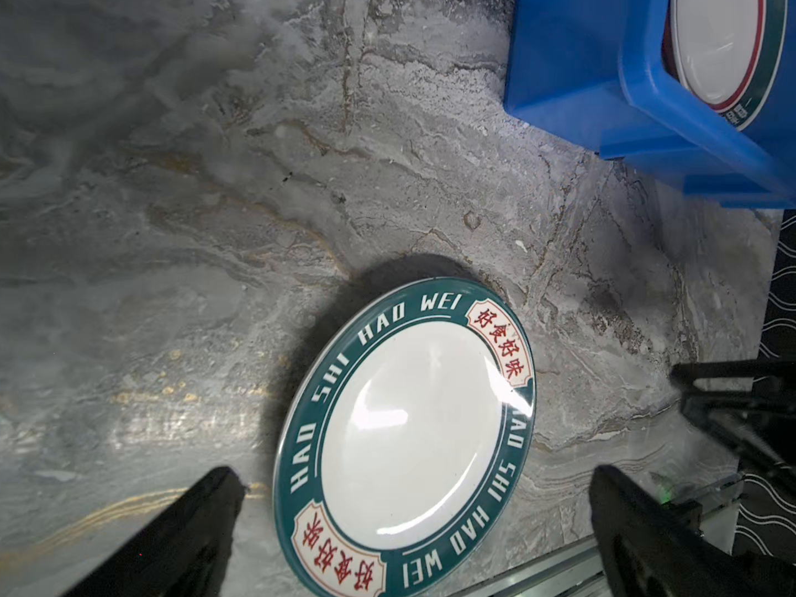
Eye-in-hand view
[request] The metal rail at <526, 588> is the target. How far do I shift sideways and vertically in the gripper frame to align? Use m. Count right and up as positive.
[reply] (0.096, -0.280)
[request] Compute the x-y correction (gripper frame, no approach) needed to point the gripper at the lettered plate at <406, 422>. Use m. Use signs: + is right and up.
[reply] (-0.004, -0.082)
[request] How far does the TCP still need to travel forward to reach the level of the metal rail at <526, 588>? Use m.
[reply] 0.108
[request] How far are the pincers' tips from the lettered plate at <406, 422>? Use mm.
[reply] 126
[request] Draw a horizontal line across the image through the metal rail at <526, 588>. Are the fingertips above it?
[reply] yes
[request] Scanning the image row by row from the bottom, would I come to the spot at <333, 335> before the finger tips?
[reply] no
